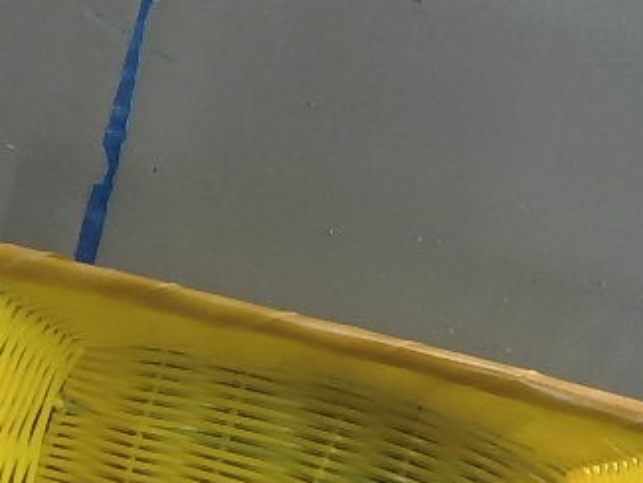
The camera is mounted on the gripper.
1. Find the depth of the point at (610, 456).
341 millimeters
2. i need the depth for the point at (422, 434)
381 millimeters
3. From this vantage point, how far off is the point at (545, 60)?
381 millimeters
